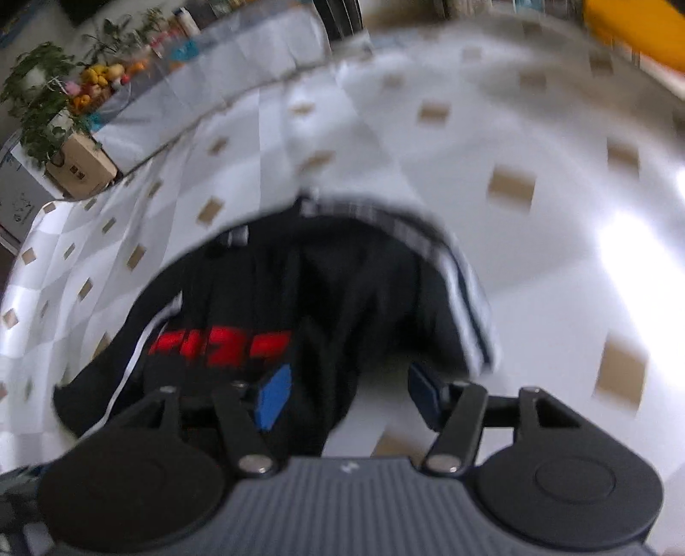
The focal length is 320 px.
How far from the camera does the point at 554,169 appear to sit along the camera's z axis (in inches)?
9.92

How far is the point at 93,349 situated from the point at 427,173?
478 mm

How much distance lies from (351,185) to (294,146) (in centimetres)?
17.8

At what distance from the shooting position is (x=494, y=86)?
355 millimetres

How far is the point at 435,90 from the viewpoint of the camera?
1.319 ft

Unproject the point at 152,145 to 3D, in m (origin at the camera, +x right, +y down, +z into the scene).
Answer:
(-0.985, -0.753, 1.247)

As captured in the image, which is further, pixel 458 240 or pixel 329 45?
pixel 329 45

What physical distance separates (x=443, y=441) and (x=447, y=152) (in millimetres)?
318

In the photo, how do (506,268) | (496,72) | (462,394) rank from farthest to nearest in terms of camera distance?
1. (496,72)
2. (506,268)
3. (462,394)

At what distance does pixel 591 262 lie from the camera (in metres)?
0.199

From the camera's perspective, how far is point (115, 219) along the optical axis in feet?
1.882

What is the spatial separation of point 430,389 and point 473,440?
4.0 centimetres

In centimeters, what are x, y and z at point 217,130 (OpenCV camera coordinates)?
(-27.3, -34.4, 55.8)

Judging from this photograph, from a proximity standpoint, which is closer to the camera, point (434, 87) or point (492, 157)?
point (492, 157)

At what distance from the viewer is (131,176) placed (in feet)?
2.237

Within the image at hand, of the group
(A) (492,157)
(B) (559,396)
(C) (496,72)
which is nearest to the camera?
(B) (559,396)

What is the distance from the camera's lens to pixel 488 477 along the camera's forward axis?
1.96 inches

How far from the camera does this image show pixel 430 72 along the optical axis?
0.447 metres

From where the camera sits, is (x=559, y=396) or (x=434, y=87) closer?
(x=559, y=396)

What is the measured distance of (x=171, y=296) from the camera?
10.35 inches

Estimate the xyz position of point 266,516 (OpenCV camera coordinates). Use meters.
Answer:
(-0.014, 0.036, 0.042)

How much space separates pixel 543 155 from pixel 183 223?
19.19 inches

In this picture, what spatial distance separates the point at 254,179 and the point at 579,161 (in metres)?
0.416
